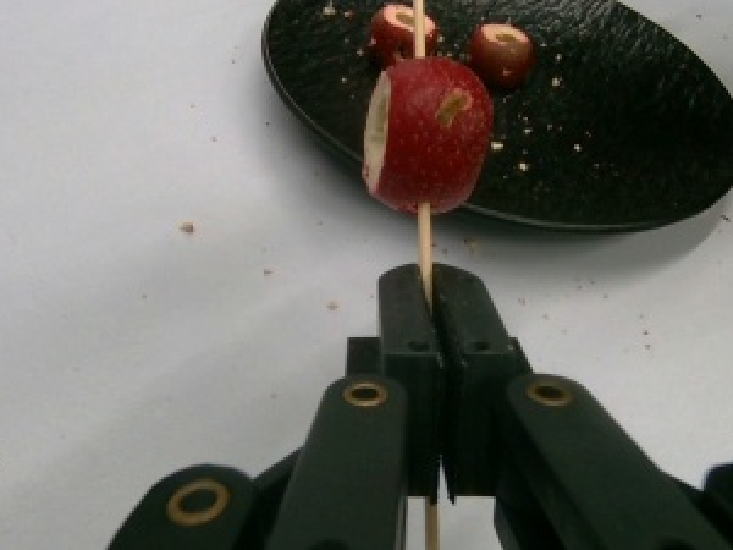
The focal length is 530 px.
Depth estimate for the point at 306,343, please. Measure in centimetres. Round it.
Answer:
Around 16 cm.
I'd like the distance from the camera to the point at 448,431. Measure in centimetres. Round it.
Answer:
It's 8 cm away.
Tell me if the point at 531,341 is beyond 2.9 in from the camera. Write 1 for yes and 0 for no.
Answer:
1
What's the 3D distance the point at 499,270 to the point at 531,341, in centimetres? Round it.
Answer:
Around 3 cm.
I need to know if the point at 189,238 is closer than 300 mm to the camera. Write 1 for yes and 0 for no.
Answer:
1
